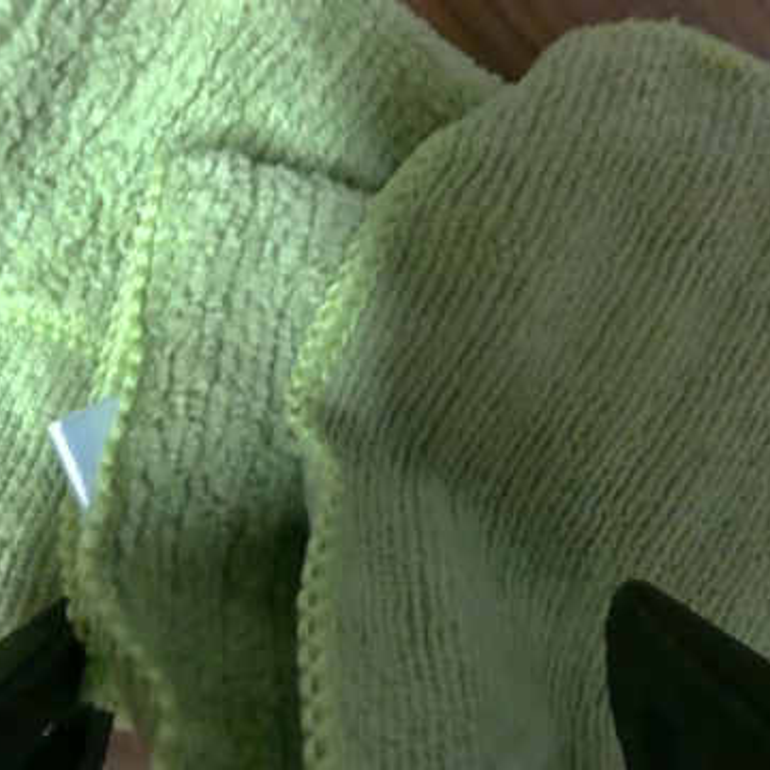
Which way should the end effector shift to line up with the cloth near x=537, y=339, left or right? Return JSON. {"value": "right"}
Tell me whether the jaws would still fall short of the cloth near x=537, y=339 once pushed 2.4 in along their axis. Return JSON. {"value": false}
